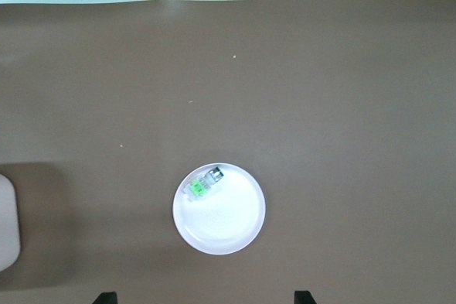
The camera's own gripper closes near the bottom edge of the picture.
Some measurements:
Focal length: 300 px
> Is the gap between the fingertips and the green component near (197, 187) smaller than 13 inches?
no
